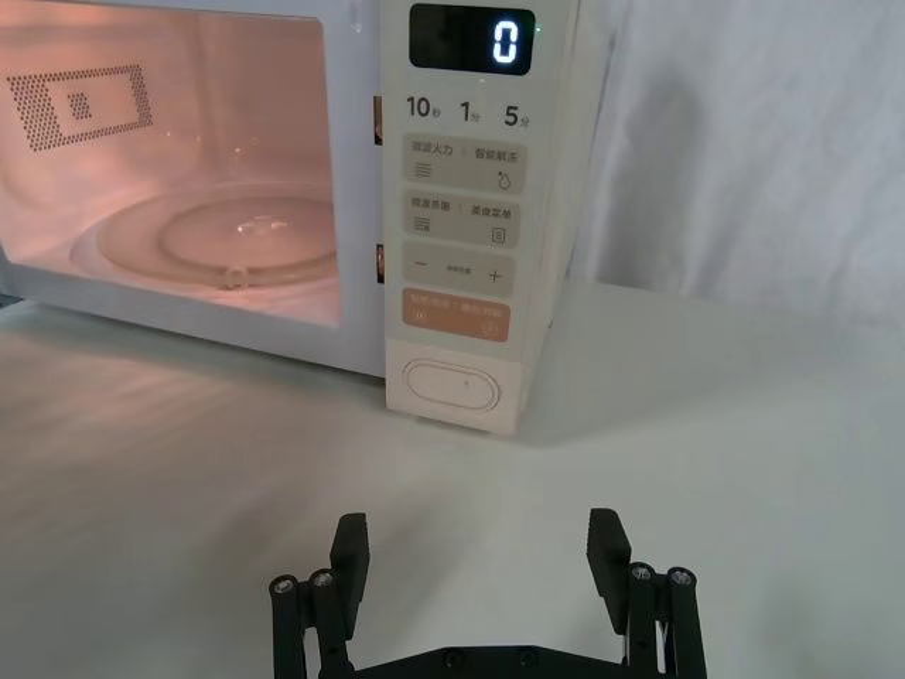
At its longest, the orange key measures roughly 5.7 centimeters.
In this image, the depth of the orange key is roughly 29.7 centimeters.
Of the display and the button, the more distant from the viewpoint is the button.
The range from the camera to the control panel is 26.6 centimeters.
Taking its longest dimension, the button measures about 5.7 centimeters.
